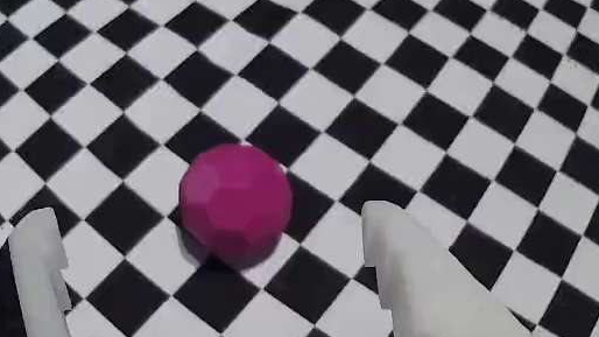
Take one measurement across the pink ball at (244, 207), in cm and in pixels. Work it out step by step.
Real span ≈ 3.3 cm
Opposite edges: (183, 177), (285, 228)
Span in the image = √((285 - 183)² + (228 - 177)²) = 114 px
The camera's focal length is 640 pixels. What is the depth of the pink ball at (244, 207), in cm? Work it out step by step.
Distance from the camera = focal length · real span / span in the image = 640 · 3.3 / 114 = 18.5 cm
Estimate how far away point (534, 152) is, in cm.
22.6
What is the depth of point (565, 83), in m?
0.248
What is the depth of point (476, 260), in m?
0.198
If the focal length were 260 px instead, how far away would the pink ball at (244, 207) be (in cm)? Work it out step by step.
Distance from the camera = focal length · real span / span in the image = 260 · 3.3 / 114 = 7.5 cm
